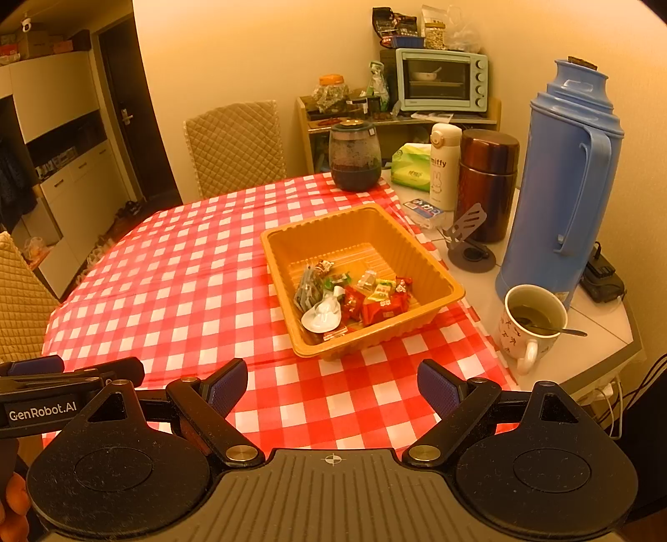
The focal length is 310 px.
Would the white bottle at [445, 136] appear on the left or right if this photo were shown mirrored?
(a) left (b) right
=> a
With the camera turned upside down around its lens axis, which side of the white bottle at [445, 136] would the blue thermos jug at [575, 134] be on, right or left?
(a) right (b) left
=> b
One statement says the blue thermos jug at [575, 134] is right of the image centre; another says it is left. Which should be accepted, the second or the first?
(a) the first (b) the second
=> a
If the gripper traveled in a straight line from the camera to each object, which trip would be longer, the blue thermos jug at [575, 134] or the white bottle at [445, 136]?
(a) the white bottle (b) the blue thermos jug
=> a
